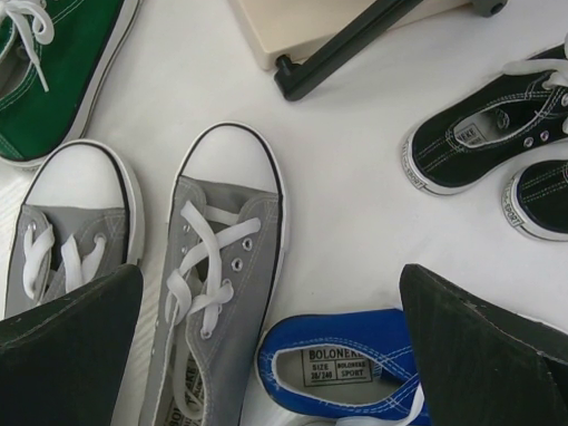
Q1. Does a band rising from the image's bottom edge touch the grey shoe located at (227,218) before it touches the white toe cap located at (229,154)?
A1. yes

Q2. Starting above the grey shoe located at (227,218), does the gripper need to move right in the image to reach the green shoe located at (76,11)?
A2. no

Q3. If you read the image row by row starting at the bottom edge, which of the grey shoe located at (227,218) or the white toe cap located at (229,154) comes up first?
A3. the grey shoe

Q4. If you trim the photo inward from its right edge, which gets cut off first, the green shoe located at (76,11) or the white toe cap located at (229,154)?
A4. the white toe cap

